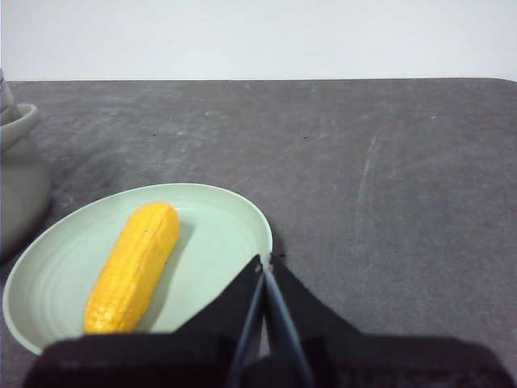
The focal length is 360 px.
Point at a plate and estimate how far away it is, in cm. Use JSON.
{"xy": [224, 229], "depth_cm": 33.8}
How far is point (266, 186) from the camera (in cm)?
41.6
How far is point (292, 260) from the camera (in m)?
0.311
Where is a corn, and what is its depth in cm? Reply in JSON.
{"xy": [121, 295], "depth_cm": 23.9}
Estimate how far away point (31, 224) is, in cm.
33.1
